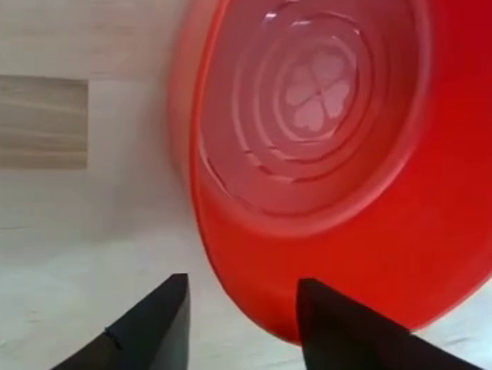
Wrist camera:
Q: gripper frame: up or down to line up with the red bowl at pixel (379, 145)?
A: up
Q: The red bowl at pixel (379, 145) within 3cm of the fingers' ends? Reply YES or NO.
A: NO
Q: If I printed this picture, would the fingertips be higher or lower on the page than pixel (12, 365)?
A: higher
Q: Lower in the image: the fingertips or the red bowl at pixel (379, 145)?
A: the fingertips
